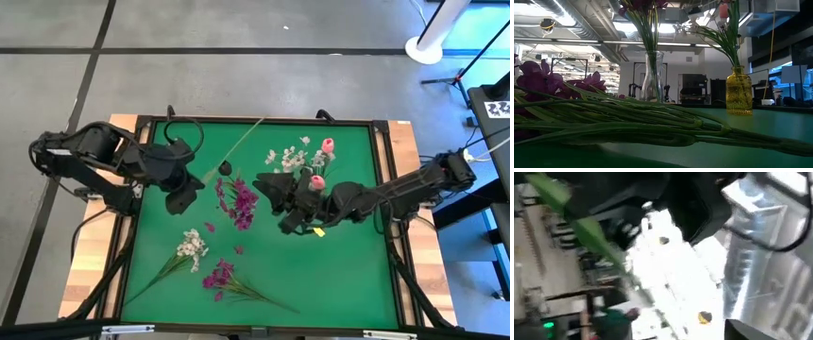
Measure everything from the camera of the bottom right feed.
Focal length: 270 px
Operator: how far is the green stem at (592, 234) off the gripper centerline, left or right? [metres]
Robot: Left: 0.053 m
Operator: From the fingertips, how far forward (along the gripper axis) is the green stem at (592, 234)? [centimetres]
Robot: ~11.9 cm
